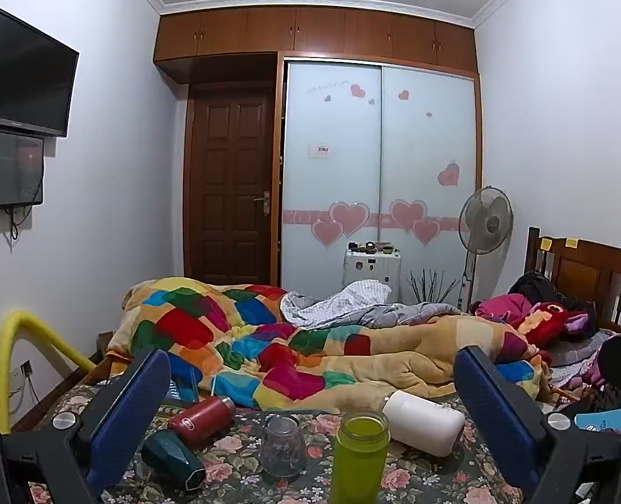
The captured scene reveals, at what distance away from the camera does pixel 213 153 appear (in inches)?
115.76

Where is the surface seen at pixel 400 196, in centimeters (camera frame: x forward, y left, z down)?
(240.5, -65.8, -40.6)

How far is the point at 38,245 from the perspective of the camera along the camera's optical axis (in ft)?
3.919

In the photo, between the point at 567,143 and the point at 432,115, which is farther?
the point at 432,115

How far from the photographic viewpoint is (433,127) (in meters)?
2.321

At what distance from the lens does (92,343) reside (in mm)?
1646

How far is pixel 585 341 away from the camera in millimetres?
994

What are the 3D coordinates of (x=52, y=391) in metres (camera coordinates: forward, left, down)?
(1.194, 1.259, 0.679)

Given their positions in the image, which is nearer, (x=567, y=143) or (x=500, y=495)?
(x=500, y=495)

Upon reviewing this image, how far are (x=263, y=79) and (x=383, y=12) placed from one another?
123.0 cm

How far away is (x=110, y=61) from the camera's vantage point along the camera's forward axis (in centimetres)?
159.7

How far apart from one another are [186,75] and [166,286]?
228.6 centimetres

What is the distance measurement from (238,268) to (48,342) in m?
1.994

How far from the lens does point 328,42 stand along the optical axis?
7.168ft

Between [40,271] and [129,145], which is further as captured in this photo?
[129,145]

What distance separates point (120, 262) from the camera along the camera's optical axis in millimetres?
2044

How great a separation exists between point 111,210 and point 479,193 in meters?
2.319

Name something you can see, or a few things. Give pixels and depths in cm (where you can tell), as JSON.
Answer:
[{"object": "inverted glass cup", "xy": [282, 444]}, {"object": "green bottle", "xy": [359, 468], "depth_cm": 31.7}, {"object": "patchwork quilt", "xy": [256, 333], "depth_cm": 114.8}]
